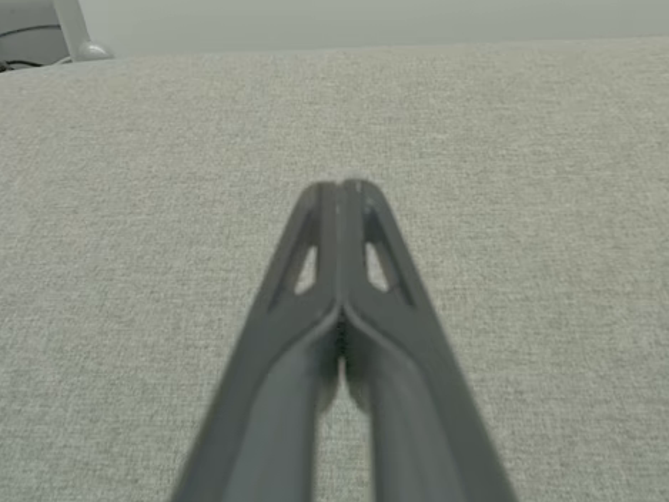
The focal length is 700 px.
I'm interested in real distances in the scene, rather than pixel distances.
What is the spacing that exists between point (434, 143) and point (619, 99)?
0.112 metres

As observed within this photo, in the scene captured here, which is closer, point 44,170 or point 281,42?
point 44,170

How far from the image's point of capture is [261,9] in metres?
0.687

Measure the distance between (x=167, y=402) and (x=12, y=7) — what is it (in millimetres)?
1466

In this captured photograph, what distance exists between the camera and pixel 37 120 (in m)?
0.417

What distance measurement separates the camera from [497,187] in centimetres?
32.8

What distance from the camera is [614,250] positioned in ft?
0.970

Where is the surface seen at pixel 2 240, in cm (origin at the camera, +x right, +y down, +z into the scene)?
(-16.0, -0.5, 33.2)

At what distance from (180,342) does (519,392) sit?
0.129 m

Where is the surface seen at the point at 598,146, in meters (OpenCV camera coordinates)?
(0.132, -0.053, 0.347)

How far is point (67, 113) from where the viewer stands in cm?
41.8

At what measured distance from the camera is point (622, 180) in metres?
0.327

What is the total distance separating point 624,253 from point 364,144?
0.136 meters

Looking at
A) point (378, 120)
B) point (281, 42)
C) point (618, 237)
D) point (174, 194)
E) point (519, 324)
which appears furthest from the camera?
point (281, 42)

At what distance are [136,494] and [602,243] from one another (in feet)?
0.675

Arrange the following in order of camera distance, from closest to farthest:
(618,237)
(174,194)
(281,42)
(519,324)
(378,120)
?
(519,324)
(618,237)
(174,194)
(378,120)
(281,42)

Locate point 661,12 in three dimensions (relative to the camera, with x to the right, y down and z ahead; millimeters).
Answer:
(312, -228, 646)

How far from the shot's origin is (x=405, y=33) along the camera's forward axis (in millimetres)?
688

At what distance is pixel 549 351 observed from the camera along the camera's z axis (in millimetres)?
265

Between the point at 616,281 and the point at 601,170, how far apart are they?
2.83 inches

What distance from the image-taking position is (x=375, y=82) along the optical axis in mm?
417

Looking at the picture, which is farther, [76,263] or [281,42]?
[281,42]

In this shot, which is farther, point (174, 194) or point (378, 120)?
point (378, 120)
